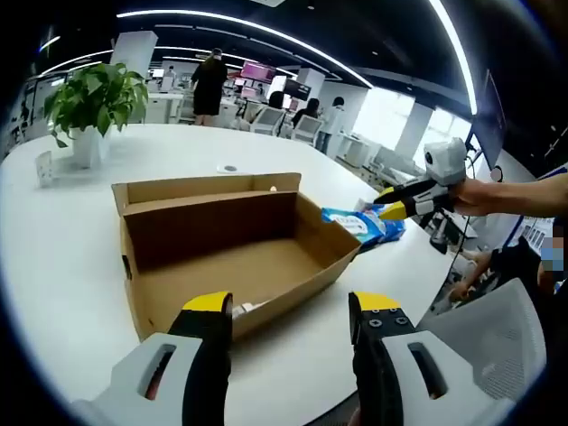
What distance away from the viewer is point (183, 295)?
0.203 metres

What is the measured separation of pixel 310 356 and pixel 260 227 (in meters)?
0.221

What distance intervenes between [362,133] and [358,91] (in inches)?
60.33

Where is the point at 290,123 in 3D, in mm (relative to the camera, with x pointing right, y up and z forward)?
(106, 1677, 3288)

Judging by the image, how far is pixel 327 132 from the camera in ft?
11.146

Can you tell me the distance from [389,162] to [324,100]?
3.562 metres

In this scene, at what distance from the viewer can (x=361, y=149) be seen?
4.218 meters

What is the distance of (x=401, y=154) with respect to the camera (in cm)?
381.8

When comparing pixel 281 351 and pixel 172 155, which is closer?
pixel 281 351

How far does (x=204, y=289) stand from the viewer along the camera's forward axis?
0.222 m

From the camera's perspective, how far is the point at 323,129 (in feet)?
11.177

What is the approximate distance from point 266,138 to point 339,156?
12.899 feet

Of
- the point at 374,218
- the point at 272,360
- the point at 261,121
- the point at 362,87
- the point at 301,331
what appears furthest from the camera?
the point at 362,87

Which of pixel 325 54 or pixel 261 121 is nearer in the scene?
pixel 261 121

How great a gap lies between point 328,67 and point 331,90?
1.039 metres

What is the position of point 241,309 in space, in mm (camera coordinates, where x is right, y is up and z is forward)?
(-49, -108, 192)

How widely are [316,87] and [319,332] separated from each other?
7123 millimetres

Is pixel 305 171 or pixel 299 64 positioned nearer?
pixel 305 171

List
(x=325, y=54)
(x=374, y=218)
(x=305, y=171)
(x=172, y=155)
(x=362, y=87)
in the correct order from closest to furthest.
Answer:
(x=374, y=218) → (x=172, y=155) → (x=305, y=171) → (x=325, y=54) → (x=362, y=87)

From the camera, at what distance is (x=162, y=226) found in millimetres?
204

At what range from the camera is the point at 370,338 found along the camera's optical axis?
0.062m

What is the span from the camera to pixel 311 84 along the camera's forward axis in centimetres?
546.9

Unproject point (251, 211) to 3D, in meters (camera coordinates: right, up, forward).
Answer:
(-0.051, 0.002, 0.297)
